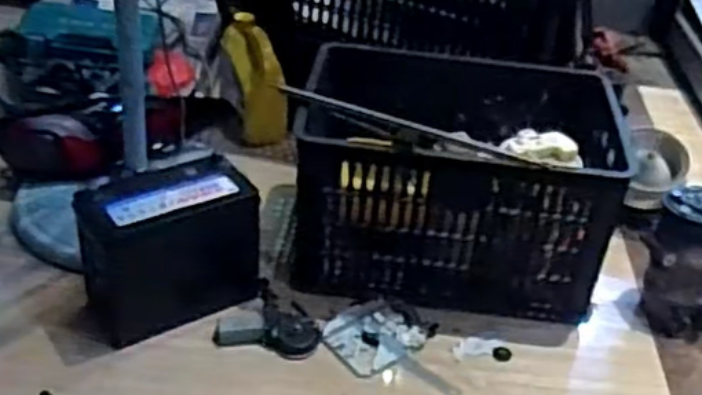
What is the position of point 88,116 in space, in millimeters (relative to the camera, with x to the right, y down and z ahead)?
(-480, -149, 1594)

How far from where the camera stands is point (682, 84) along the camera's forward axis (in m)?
2.205

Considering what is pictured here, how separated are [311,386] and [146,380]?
23.1 cm

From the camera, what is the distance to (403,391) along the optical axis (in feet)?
4.013

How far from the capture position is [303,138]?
1274 mm

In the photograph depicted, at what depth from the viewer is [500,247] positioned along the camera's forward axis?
4.330 feet

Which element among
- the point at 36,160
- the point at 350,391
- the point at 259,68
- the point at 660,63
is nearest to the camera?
the point at 350,391

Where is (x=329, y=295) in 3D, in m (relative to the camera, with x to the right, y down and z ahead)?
(-0.034, 0.156, 1.375)

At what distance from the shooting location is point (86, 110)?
63.06 inches

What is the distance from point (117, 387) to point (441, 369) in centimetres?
45.9

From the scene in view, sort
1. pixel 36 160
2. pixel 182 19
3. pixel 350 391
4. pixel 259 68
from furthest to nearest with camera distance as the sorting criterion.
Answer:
pixel 182 19
pixel 259 68
pixel 36 160
pixel 350 391

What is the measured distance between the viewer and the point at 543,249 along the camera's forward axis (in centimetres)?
131.4

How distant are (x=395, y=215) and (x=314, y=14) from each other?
1.925ft

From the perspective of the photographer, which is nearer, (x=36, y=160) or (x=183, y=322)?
(x=183, y=322)

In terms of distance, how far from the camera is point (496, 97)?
1.574 metres

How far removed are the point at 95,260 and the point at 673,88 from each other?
160.8 cm

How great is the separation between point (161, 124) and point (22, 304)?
1.790 ft

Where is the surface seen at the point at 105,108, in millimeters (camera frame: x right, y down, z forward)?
(-460, -168, 1628)

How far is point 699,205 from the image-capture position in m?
1.316

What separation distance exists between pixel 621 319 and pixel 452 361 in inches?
12.71

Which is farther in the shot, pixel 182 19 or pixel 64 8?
pixel 182 19

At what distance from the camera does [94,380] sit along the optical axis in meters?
1.205

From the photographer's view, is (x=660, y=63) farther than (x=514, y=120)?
Yes
